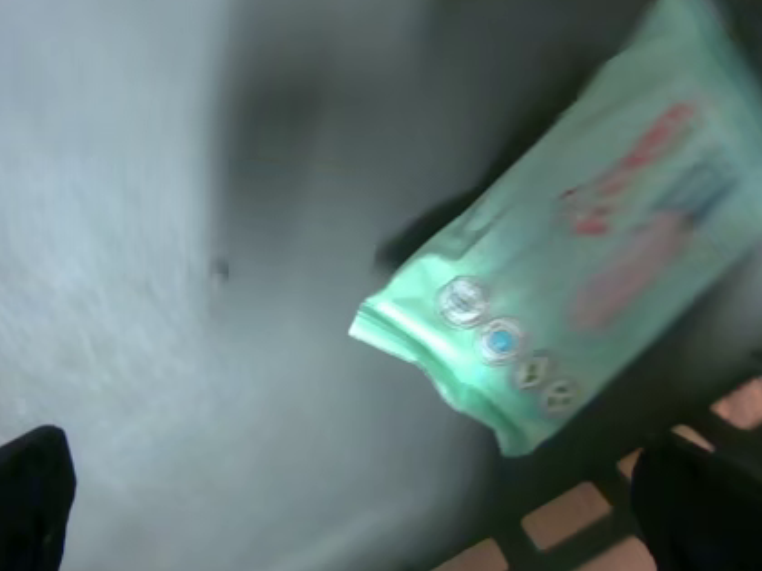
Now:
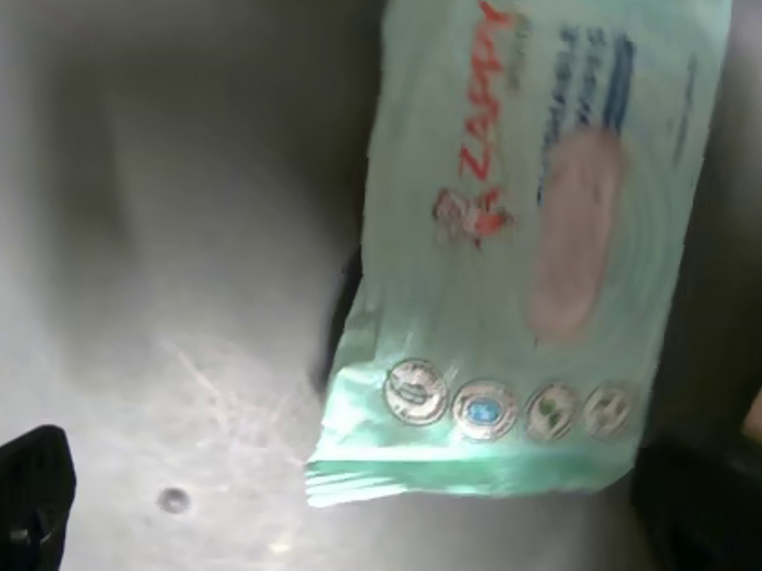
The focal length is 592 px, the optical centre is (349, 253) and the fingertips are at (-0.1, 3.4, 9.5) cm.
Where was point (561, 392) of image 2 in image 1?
[546, 364]
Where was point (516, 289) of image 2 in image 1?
[574, 278]
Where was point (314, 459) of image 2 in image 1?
[369, 302]
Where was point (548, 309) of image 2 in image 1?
[580, 305]
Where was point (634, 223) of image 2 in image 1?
[658, 290]
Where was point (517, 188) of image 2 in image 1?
[620, 217]
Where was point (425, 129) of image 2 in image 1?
[596, 144]
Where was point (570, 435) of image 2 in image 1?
[530, 397]
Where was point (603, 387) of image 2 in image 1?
[568, 379]
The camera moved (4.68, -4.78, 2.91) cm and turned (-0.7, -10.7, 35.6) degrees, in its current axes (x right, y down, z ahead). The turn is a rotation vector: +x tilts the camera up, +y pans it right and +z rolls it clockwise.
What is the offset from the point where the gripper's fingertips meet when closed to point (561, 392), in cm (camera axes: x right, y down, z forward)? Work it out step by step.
In image 1: (546, 364)
Lens distortion: small
With the camera's turn undone = (546, 364) rotated by (0.7, 10.7, -35.6) degrees = (701, 184)
Parallax in y = 184 - 392 = -208 px
Pixels from centre = 184 - 253 = -69 px
Depth = (focal length × move down - pixels from centre × move ahead) / parallax = (592 × (-4.78) - (-69) × 2.91) / (-208) = (-2829.76 - (-200.79)) / (-208) = -2628.97 / (-208) = 12.6 cm
Right of the camera = (x - centre x) × depth / focal length = (561 - 349) × 12.6 / 592 = 4.5 cm
Down from the camera = (y - centre y) × depth / focal length = (392 - 253) × 12.6 / 592 = 3.0 cm
Offset = (right, down, depth) - fingertips = (4.5, 3.0, 12.6) - (-0.1, 3.4, 9.5) = (4.6, -0.4, 3.1) cm
If I closed now, would that point be between the fingertips? no
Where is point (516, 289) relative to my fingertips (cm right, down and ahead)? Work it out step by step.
In image 1: (574, 278)
Lens distortion: small
With the camera's turn undone = (574, 278) rotated by (0.7, 10.7, -35.6) degrees = (671, 89)
Parallax in y = 89 - 289 = -200 px
Pixels from centre = 89 - 253 = -164 px
Depth = (focal length × move down - pixels from centre × move ahead) / parallax = (592 × (-4.78) - (-164) × 2.91) / (-200) = (-2829.76 - (-477.24)) / (-200) = -2352.52 / (-200) = 11.8 cm
Right of the camera = (x - centre x) × depth / focal length = (516 - 349) × 11.8 / 592 = 3.3 cm
Down from the camera = (y - centre y) × depth / focal length = (289 - 253) × 11.8 / 592 = 0.7 cm
Offset = (right, down, depth) - fingertips = (3.3, 0.7, 11.8) - (-0.1, 3.4, 9.5) = (3.4, -2.7, 2.3) cm
If I closed now, would that point be between the fingertips? no
